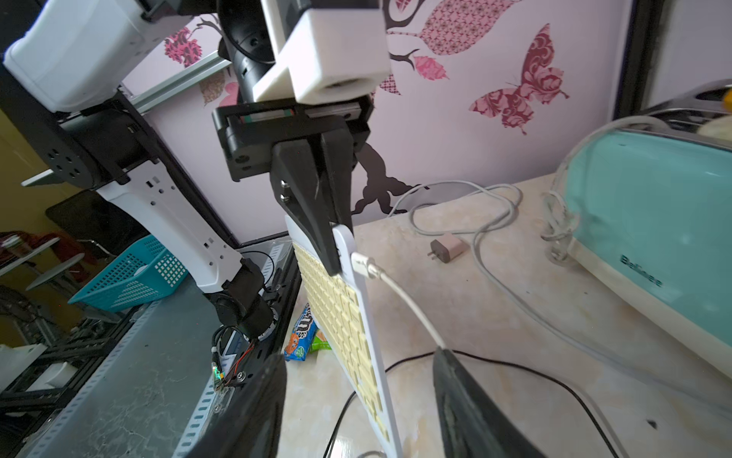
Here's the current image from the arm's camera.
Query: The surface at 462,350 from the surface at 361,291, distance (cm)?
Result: 28.6 centimetres
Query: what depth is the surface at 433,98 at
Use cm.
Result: 55.2 centimetres
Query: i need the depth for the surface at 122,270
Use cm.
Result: 86.7 centimetres
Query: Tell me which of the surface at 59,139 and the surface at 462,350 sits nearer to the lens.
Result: The surface at 59,139
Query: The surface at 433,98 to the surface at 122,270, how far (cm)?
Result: 108.8 centimetres
